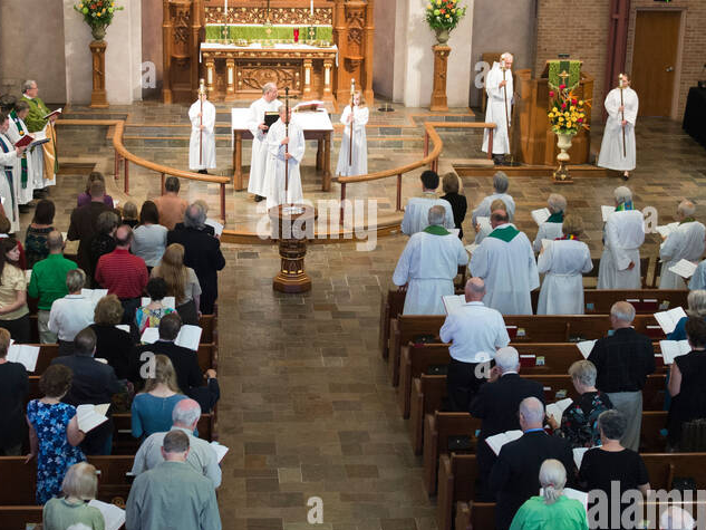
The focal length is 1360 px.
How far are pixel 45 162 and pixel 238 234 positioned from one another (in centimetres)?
293

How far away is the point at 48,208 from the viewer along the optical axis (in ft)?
36.6

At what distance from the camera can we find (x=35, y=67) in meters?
21.9

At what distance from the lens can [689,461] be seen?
29.7 ft

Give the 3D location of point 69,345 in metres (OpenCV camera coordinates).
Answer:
(-1.95, 0.55, 9.32)

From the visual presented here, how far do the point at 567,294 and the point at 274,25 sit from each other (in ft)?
36.5

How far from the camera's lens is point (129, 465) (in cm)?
888

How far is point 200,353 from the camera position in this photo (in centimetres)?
1089

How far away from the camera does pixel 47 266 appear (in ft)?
34.9

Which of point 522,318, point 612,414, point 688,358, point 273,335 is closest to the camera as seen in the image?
point 612,414

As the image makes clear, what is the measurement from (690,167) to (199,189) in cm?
738

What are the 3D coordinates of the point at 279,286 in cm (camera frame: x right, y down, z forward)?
(-79, 23, 1469)

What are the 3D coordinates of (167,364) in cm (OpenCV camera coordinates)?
(-112, 60, 820)

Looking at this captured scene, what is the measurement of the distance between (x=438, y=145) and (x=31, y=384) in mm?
8425

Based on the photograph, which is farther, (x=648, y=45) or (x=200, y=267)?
(x=648, y=45)

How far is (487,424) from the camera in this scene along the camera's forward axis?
8801 mm

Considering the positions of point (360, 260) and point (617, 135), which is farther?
point (617, 135)

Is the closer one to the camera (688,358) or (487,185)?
(688,358)

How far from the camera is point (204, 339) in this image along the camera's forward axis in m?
11.3

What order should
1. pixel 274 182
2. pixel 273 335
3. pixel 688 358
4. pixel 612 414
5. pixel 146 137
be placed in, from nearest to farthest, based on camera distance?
pixel 612 414, pixel 688 358, pixel 273 335, pixel 274 182, pixel 146 137

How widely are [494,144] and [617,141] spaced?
171 centimetres

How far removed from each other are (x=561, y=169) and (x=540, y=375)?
29.2 ft

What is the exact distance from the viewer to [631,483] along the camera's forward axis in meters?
7.73
